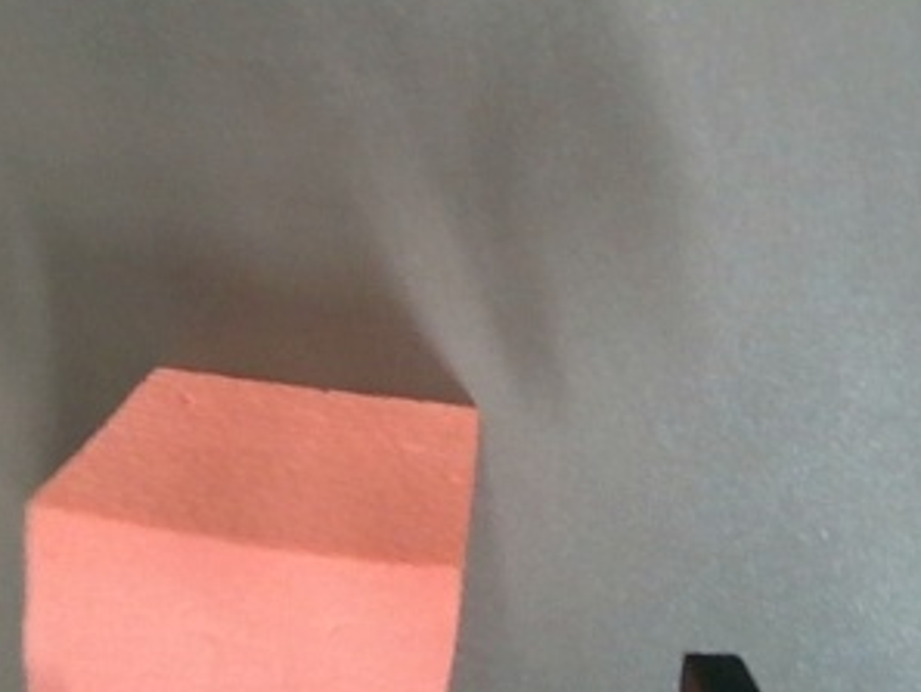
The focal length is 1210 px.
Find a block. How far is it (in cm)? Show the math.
Position in the image: (246, 656)
Edges: (22, 623), (447, 677)
Apparent size = √((447 − 22)² + (677 − 623)²) = 428 px
Actual size ≈ 5.8 cm
Depth = focal length × actual size / apparent size = 1210 × 5.8 / 428 = 16.4 cm
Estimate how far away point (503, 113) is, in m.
0.200
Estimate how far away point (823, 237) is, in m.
0.199
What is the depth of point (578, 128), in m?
0.199
